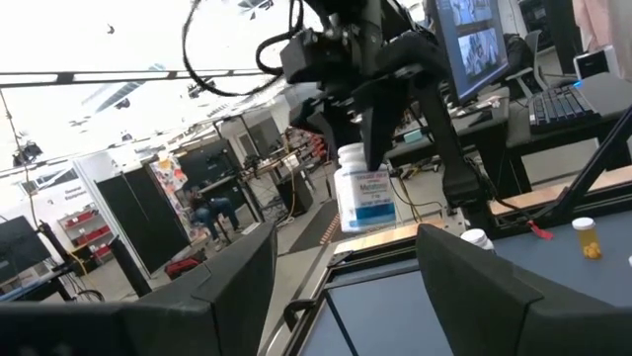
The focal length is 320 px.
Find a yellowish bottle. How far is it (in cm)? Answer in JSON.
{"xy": [585, 226], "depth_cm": 48.2}
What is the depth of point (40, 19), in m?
3.054
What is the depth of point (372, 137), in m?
0.298
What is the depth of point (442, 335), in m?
0.478
